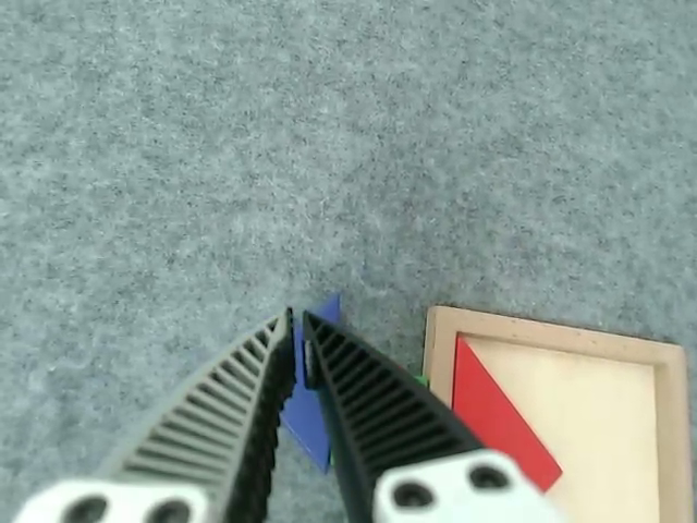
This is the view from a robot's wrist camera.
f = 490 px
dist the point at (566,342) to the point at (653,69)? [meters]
About 0.179m.

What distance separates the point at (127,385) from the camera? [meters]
About 0.182m.

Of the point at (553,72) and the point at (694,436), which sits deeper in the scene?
The point at (553,72).

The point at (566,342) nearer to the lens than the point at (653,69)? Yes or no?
Yes.

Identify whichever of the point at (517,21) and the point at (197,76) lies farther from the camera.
The point at (517,21).

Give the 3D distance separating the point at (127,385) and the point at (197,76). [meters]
About 0.134m.

